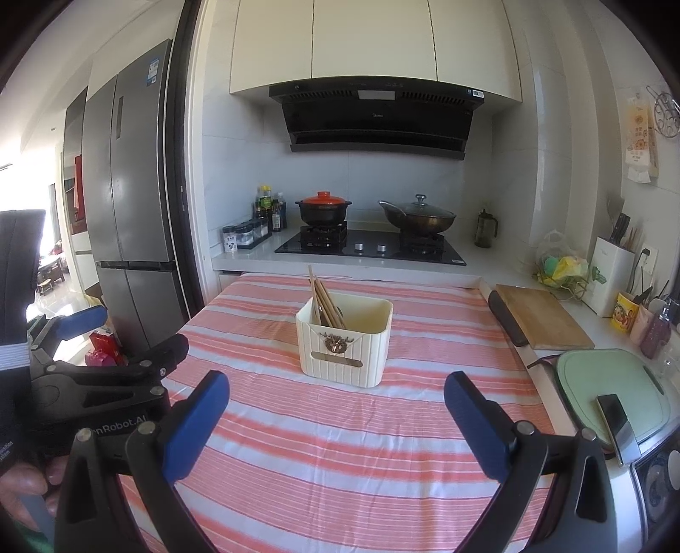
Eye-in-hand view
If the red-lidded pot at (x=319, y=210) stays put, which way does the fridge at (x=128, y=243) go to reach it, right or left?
right
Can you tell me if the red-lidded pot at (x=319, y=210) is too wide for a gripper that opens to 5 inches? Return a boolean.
True
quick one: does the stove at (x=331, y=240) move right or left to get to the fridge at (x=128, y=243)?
left
